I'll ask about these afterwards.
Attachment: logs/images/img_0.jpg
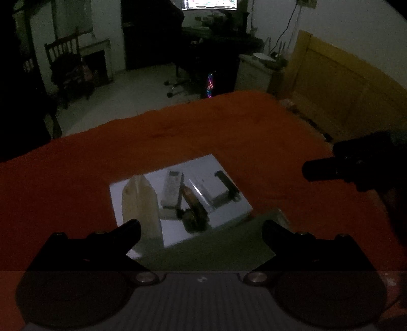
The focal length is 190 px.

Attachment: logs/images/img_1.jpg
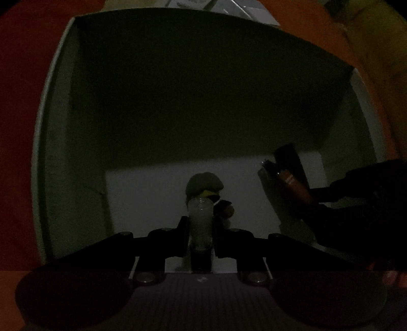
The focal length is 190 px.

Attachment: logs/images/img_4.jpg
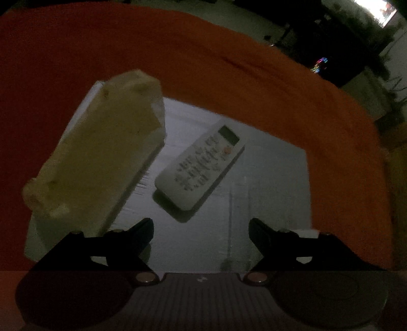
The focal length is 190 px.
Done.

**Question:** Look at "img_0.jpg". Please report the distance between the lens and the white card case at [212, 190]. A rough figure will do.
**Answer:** roughly 50 centimeters

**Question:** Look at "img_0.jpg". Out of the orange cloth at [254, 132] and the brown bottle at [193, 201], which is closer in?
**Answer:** the brown bottle

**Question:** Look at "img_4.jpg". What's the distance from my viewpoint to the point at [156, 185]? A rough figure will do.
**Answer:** roughly 18 centimeters

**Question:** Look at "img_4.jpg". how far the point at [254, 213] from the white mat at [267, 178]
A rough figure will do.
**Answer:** roughly 5 centimeters

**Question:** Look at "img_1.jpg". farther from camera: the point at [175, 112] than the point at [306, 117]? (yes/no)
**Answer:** no

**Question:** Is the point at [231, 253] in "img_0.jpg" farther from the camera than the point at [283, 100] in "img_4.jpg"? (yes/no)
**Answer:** yes

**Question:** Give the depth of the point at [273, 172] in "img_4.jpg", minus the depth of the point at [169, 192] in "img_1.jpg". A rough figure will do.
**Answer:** 5 centimeters

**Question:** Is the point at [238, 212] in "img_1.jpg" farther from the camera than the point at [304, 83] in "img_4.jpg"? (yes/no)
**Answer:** no

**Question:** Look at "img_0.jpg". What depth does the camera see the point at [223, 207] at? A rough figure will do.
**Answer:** roughly 50 centimeters

